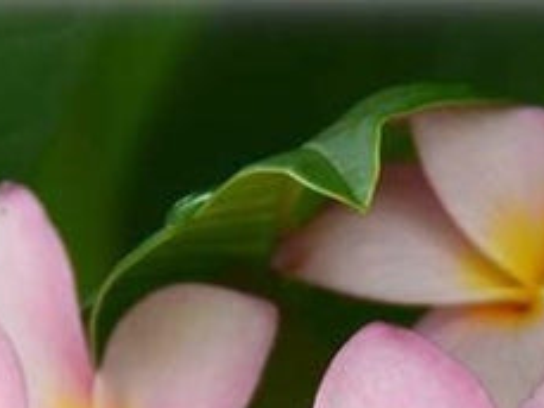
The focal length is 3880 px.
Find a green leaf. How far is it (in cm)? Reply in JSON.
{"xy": [269, 198], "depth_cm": 55.1}
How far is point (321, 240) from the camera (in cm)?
56.9
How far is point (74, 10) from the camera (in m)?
0.68
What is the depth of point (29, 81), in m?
0.67
